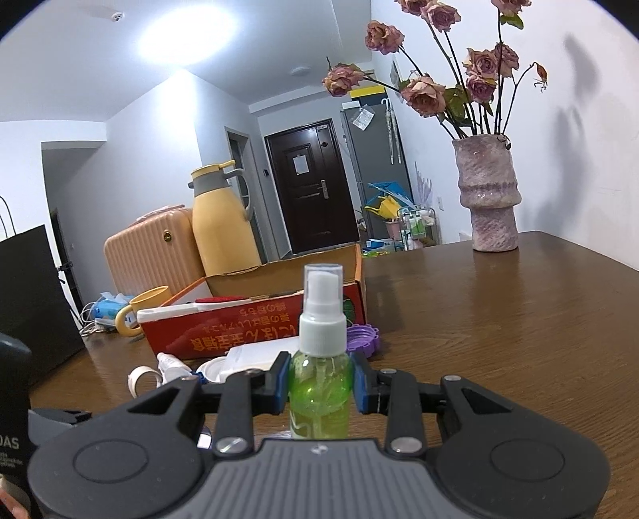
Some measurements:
Between the spot at pixel [249, 397] and the spot at pixel [528, 283], which is further from where the shot was taken?

the spot at pixel [528, 283]

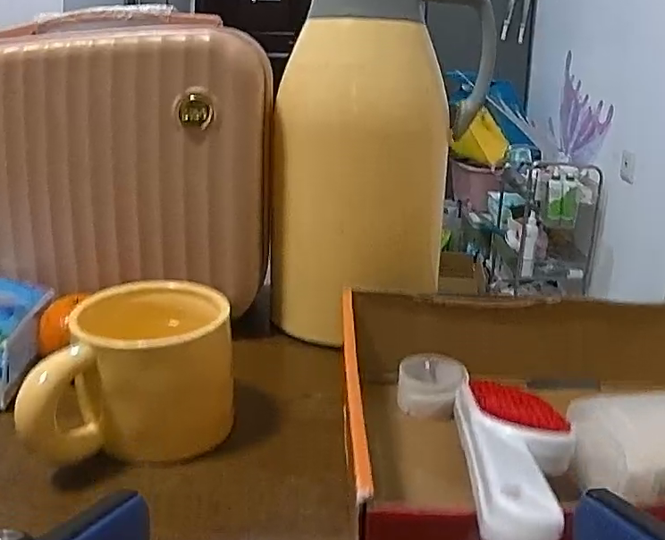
Between the spot at pixel [346, 97] and the spot at pixel [104, 445], which is further from where the shot was taken?

the spot at pixel [346, 97]

